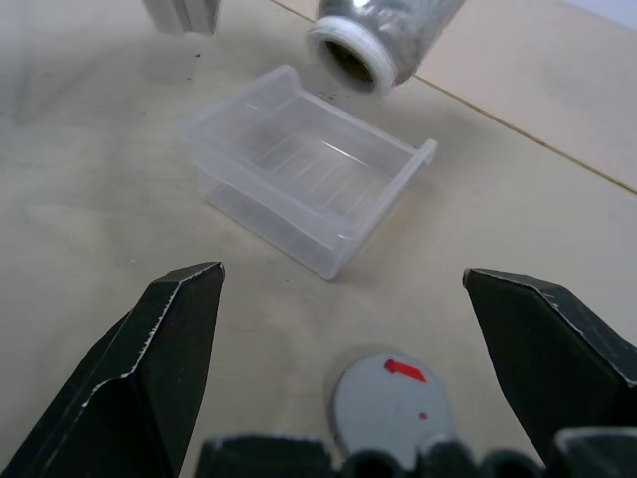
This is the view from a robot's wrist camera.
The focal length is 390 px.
Q: Now find how far the spot at (376,409) is from the spot at (232,210). (Unit: meters) No need to be exact. Reply in plain English.
A: The spot at (232,210) and the spot at (376,409) are 0.12m apart.
Q: Guess how far the spot at (532,281) is from the lens. (Unit: meters) No need to be exact. Reply in plain English.
A: Along the camera's viewing axis, the spot at (532,281) is 0.08m out.
Q: What's the z-distance of the spot at (339,155) from the camera? (Unit: meters) No need to be exact. Reply in plain English.
A: The spot at (339,155) sits 0.25m from the camera.
